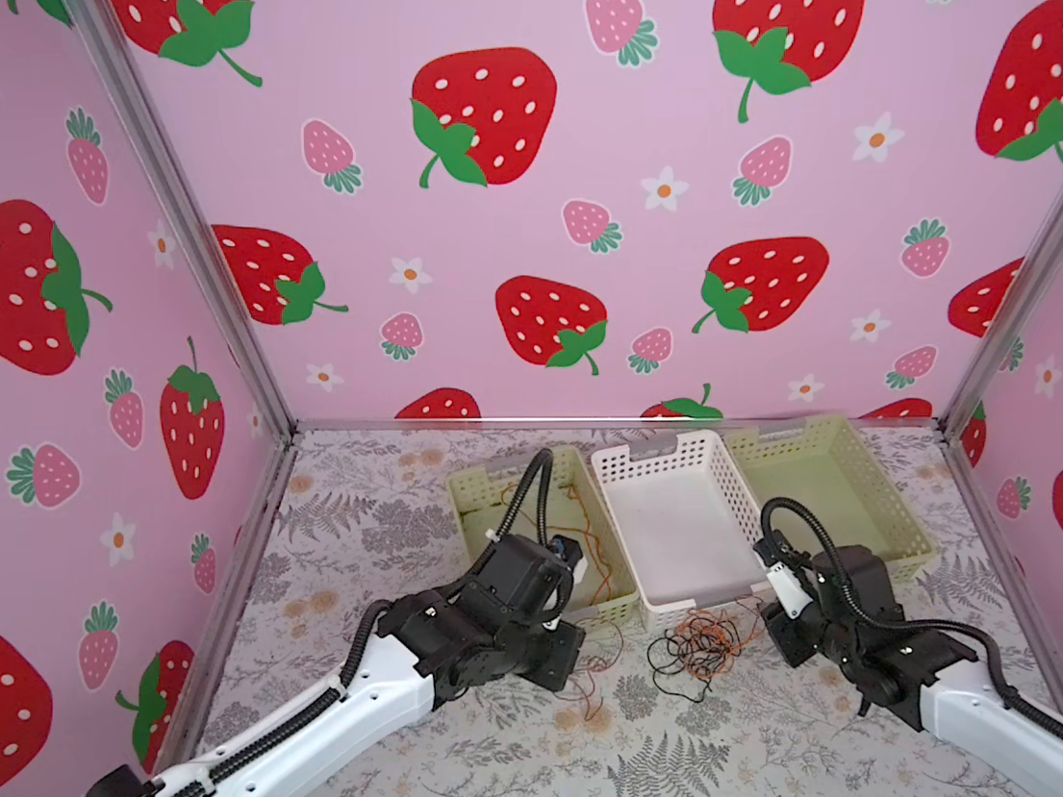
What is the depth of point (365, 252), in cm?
102.2
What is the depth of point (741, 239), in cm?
101.2
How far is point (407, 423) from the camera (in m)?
1.256
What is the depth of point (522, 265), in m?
1.045
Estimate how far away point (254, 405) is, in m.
1.190
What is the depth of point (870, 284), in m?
1.070
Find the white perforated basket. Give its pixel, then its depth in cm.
(689, 539), 114.0 cm
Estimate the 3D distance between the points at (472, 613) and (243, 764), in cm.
21.1
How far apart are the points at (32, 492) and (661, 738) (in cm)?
74.4
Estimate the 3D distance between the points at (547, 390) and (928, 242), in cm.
62.3
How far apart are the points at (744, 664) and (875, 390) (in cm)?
57.9
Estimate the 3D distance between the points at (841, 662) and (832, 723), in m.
0.244
